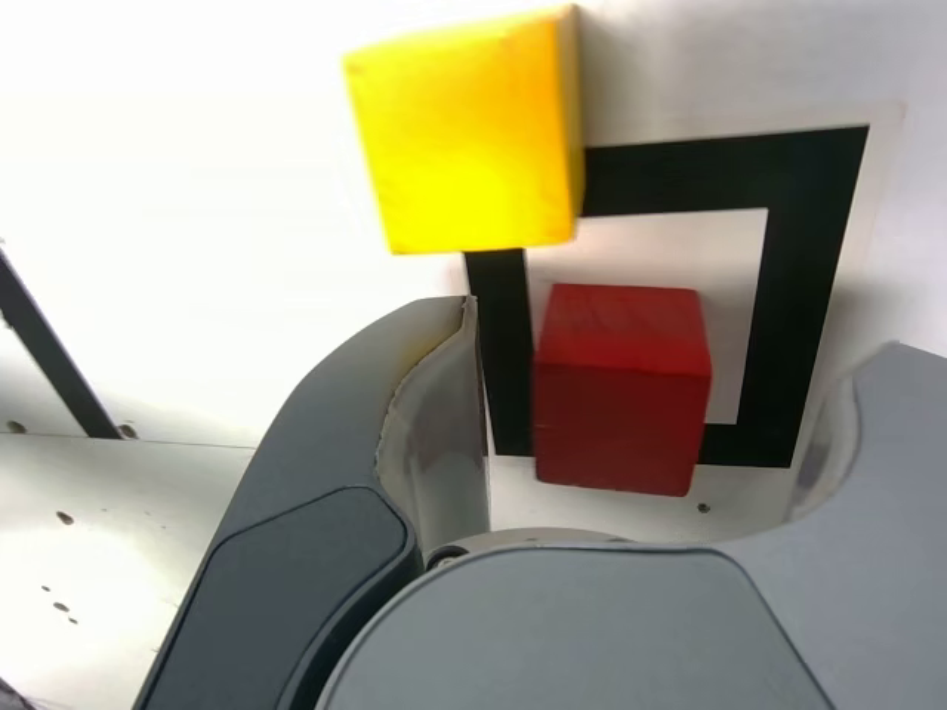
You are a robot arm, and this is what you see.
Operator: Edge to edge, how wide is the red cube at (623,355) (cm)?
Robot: 4.0cm
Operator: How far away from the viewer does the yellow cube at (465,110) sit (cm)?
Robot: 10.4cm
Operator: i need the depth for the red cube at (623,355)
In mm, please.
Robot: 138mm
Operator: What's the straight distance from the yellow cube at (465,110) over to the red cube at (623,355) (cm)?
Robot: 6.7cm
